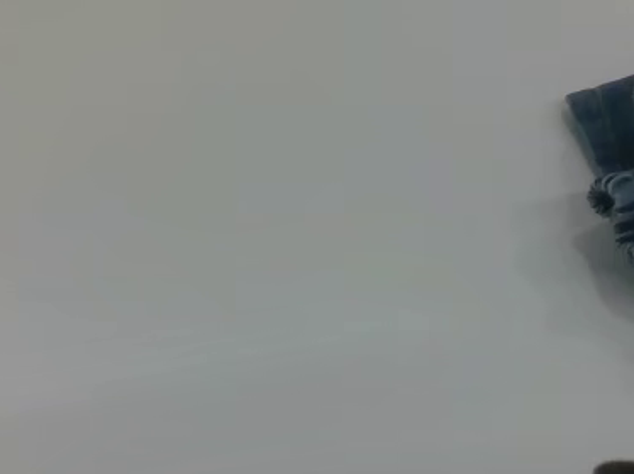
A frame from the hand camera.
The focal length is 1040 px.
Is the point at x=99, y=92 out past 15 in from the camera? Yes.
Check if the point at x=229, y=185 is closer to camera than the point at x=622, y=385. No.
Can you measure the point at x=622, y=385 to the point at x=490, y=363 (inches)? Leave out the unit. 2.4
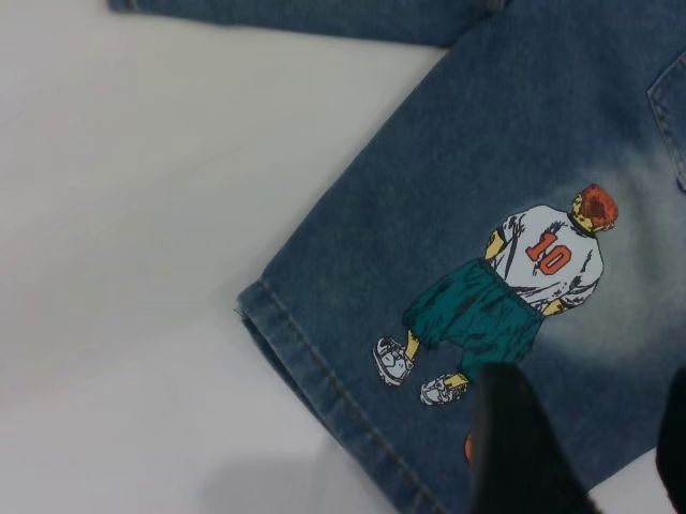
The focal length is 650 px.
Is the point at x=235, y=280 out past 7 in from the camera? Yes.
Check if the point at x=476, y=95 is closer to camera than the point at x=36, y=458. No.
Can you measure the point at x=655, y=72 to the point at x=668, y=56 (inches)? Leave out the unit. 0.6
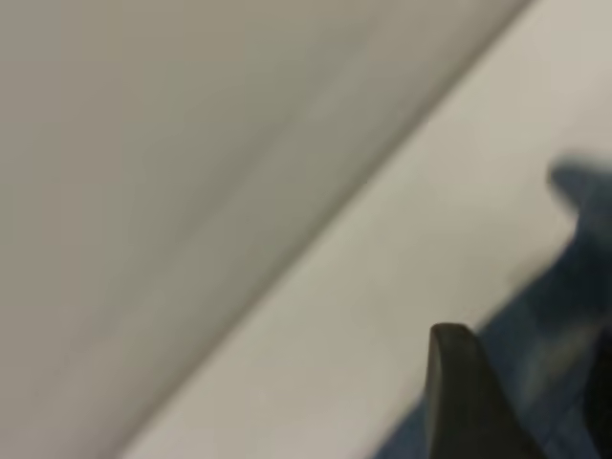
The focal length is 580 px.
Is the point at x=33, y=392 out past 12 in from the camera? Yes.
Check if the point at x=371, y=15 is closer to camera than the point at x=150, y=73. No.
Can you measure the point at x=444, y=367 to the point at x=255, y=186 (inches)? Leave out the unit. 12.4
